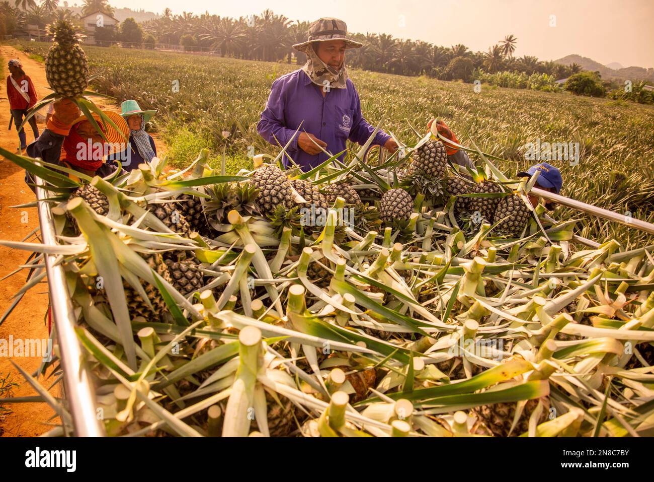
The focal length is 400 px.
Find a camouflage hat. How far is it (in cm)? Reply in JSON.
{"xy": [327, 33], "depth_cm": 216.1}
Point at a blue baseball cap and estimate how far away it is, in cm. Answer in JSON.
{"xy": [545, 176], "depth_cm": 205.9}
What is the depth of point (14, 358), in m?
2.40
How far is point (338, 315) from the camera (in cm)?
105.2
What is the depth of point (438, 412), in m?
0.89
